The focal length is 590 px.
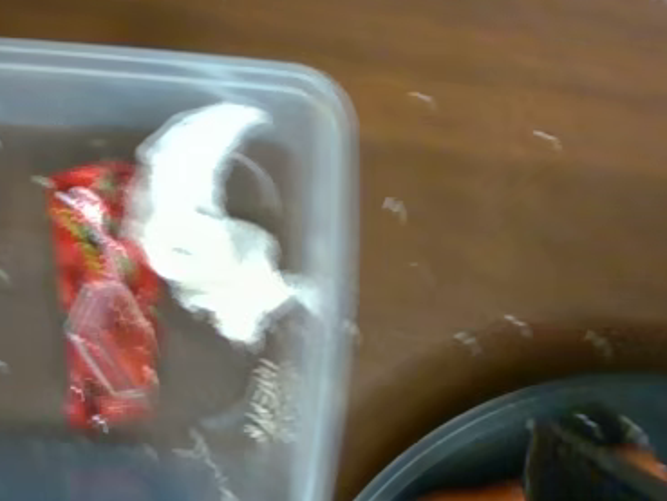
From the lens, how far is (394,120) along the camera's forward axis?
318mm

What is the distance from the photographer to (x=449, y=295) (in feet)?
1.060

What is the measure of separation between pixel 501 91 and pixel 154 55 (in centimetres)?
19.3

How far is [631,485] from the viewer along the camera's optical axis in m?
0.077

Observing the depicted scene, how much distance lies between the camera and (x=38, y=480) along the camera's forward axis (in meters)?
0.294

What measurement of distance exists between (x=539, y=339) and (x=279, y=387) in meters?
0.140

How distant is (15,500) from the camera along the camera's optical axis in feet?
0.961

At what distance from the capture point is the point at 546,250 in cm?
32.9

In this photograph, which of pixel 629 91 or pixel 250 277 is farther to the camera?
pixel 629 91

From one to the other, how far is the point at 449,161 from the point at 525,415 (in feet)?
0.448

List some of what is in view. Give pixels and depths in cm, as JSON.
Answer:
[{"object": "red wrapper", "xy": [103, 310], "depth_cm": 28.8}, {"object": "crumpled tissue", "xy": [210, 230], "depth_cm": 28.1}]

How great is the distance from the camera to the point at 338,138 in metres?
0.215

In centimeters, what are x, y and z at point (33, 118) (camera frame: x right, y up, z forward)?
(-15.5, 6.9, 28.5)

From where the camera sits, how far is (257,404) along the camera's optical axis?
0.308 meters

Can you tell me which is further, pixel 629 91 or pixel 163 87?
pixel 629 91

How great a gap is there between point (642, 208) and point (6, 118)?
339mm

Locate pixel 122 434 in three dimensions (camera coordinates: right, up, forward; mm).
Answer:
(-112, -98, 299)

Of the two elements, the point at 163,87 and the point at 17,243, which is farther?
the point at 17,243
